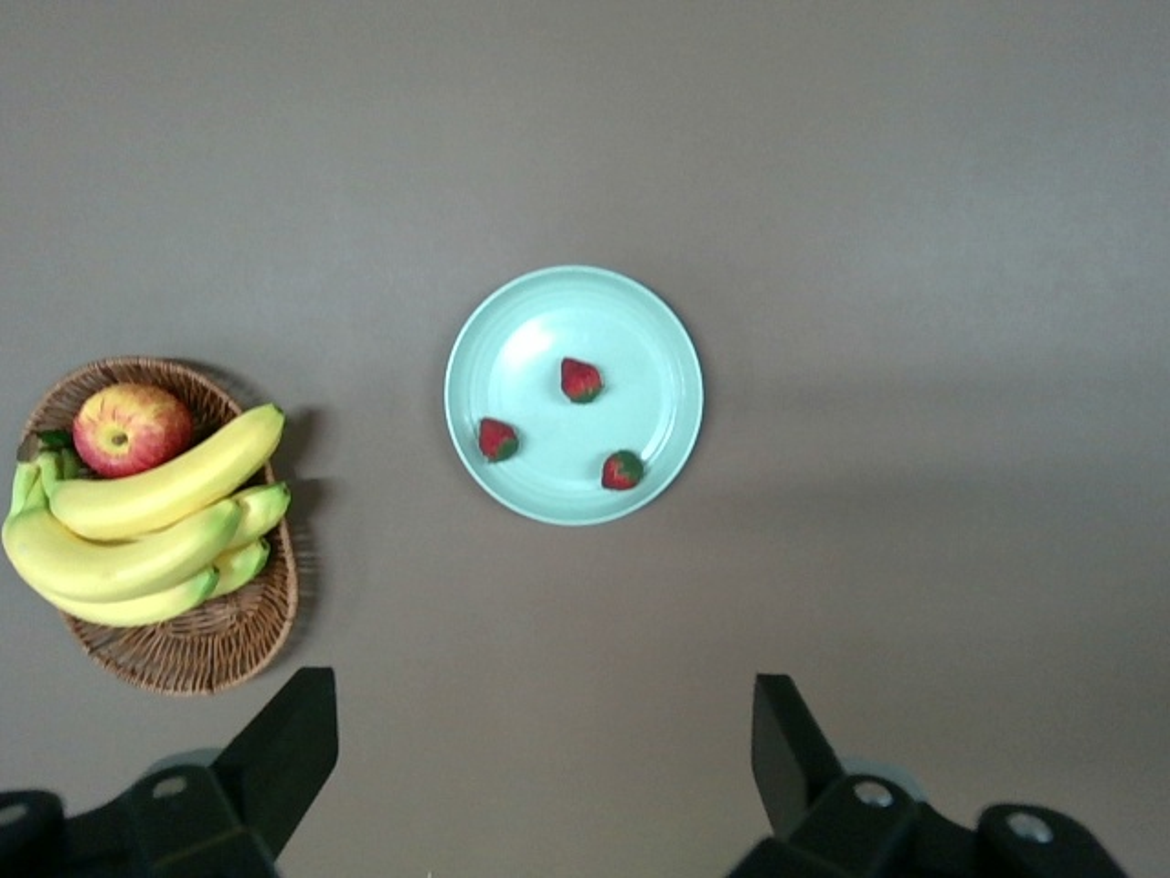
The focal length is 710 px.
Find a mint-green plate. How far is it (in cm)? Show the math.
Position in the image: (578, 311)
Edges: (574, 266), (574, 524)
Size in pixels = 524 - 266 = 258 px
Physical size ≈ 19.9 cm
Depth = focal length · physical size / size in pixels = 710 · 19.9 / 258 = 54.8 cm
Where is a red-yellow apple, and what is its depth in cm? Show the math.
Position in the image: (132, 428)
Edges: (113, 384), (148, 466)
Size in pixels = √((148 - 113)² + (466 - 384)²) = 89 px
Physical size ≈ 6.5 cm
Depth = focal length · physical size / size in pixels = 710 · 6.5 / 89 = 51.9 cm
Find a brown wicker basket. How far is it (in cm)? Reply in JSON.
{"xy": [202, 653], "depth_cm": 59.9}
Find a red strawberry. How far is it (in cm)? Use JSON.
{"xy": [582, 385], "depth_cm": 53.7}
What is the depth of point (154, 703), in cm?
62.1
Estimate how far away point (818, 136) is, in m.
0.533
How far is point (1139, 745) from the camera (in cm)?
60.3
